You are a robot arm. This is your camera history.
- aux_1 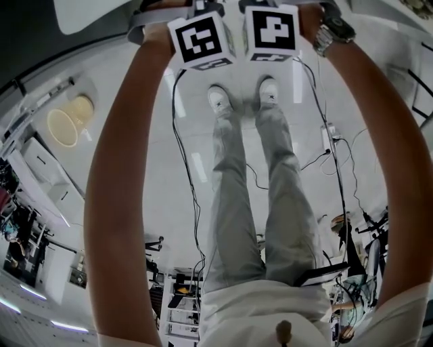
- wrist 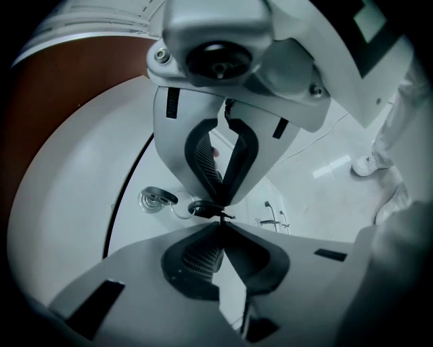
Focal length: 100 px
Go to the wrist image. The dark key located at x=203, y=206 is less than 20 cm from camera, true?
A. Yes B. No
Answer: A
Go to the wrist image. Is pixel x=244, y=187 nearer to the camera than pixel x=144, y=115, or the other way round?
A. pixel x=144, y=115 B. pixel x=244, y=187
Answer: B
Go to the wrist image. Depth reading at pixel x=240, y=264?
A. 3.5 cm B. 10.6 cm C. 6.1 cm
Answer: C
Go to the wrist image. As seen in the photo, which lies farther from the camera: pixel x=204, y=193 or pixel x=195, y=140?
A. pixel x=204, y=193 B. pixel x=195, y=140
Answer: A
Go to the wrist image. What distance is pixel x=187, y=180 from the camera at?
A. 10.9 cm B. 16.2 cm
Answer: A
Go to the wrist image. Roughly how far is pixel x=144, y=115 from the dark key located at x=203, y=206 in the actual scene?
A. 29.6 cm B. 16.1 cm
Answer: A
